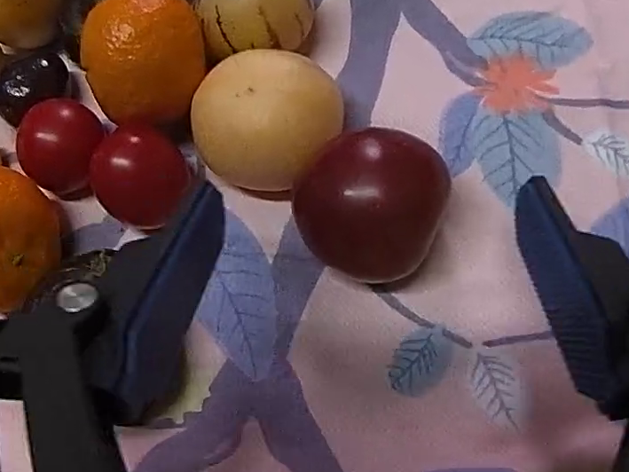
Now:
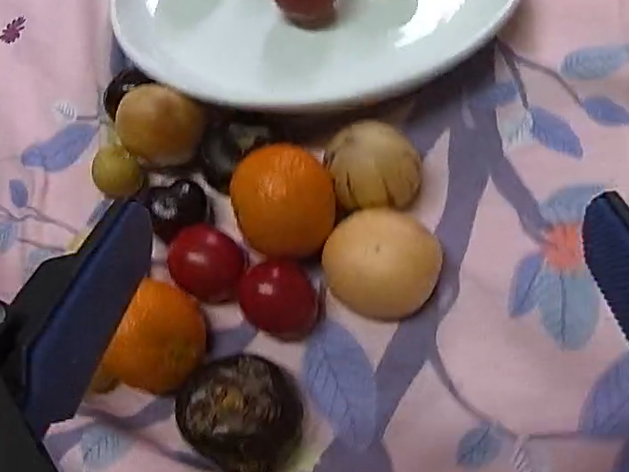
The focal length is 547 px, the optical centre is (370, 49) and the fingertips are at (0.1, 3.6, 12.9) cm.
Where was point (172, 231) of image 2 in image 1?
[22, 110]
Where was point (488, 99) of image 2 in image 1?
out of view
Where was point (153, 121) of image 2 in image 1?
out of view
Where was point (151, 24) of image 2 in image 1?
out of view
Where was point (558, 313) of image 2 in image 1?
[506, 167]
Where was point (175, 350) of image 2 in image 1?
[15, 252]
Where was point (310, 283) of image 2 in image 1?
[183, 156]
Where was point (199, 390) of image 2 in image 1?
[41, 298]
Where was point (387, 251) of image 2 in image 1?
[263, 94]
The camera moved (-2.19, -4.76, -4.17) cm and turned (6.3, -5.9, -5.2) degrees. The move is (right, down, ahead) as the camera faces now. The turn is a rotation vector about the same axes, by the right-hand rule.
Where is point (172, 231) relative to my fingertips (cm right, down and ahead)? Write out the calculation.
In image 1: (22, 110)
Lens distortion: too large to triangulate
Depth ≈ 21.8 cm
Right of the camera ≈ -8.6 cm
Down from the camera ≈ 7.9 cm
From the fingertips = (right, down, depth) − fingertips = (-8.6, 7.9, 21.8) − (0.1, 3.6, 12.9) = (-8.7, 4.3, 8.9) cm
Is that point where the fingertips would close? no
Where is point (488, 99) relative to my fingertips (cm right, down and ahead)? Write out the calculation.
In image 1: out of view, so can't triangulate
Depth ≈ 27.2 cm
Right of the camera ≈ 6.0 cm
Down from the camera ≈ 2.6 cm
From the fingertips = (right, down, depth) − fingertips = (6.0, 2.6, 27.2) − (0.1, 3.6, 12.9) = (5.9, -1.0, 14.3) cm
Is that point where the fingertips would close? no
